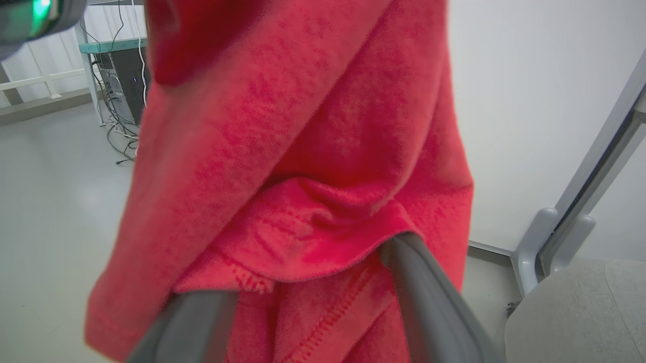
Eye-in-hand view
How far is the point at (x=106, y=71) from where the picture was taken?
roughly 144.9 cm
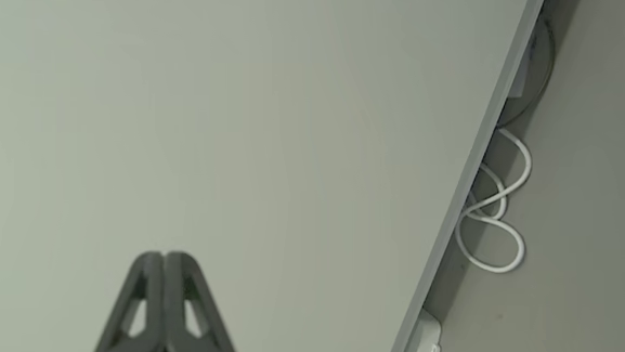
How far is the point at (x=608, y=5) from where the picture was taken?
roughly 74.2 cm
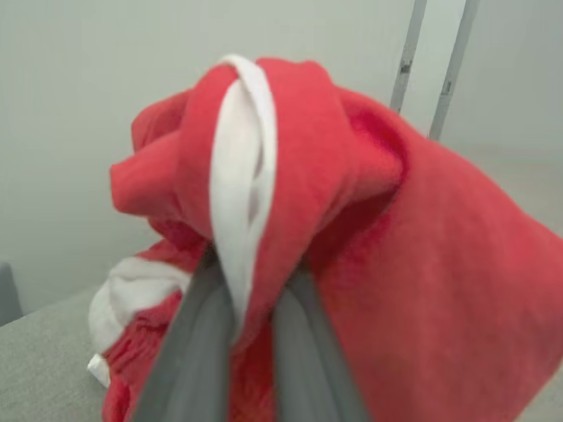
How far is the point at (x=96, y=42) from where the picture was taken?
roughly 47.5 cm
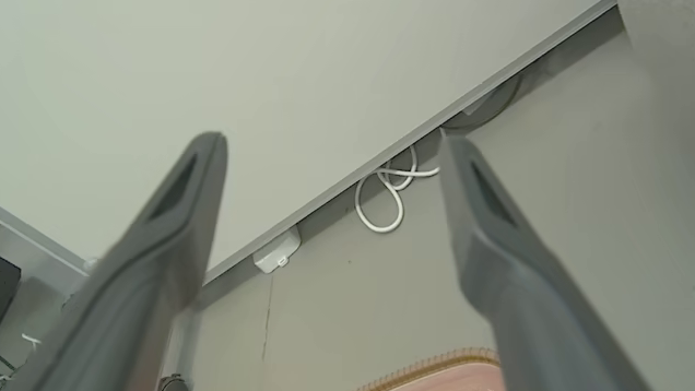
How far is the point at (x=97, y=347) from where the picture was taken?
roughly 6.6 cm
